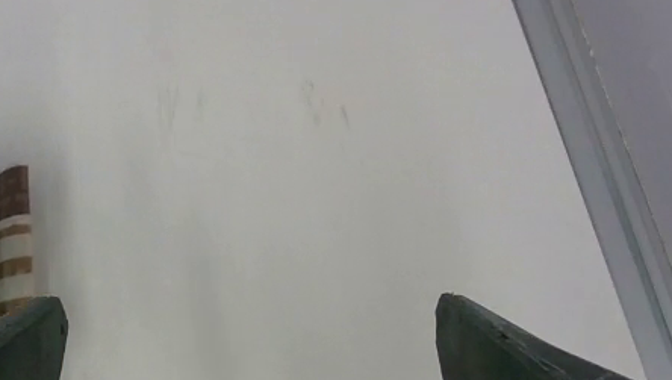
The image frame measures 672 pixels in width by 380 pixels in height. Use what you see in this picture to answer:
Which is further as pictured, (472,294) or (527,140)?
(527,140)

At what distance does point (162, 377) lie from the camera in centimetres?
32.1

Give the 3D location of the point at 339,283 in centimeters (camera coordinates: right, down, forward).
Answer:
(0.1, 5.3, 37.2)

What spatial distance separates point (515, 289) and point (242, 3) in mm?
249

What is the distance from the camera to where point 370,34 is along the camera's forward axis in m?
0.452

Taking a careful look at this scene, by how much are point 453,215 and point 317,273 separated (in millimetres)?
97

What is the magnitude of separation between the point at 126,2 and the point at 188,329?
21.2 centimetres

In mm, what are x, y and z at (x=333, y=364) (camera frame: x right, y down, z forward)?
(-2, 94, 352)

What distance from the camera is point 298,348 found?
1.146 ft

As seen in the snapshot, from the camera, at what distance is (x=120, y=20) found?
0.400 metres

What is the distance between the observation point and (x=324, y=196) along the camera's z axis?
1.285 feet

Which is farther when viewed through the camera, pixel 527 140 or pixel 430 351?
pixel 527 140

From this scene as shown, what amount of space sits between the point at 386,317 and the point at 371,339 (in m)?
0.017

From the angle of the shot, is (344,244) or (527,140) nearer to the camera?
(344,244)

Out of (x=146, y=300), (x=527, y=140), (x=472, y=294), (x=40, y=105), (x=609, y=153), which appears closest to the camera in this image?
(x=146, y=300)

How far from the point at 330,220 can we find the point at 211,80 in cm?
11.3

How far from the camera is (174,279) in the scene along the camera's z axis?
34.4cm

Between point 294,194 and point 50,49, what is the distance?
0.555 ft

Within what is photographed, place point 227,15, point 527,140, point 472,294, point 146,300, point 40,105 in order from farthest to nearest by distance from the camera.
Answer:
point 527,140 > point 227,15 > point 472,294 > point 40,105 > point 146,300

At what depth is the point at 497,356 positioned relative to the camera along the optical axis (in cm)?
11.5

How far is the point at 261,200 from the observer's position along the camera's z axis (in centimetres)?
37.8

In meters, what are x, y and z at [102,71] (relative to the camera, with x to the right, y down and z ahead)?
(-0.140, -0.071, 0.382)

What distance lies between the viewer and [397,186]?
1.342 feet
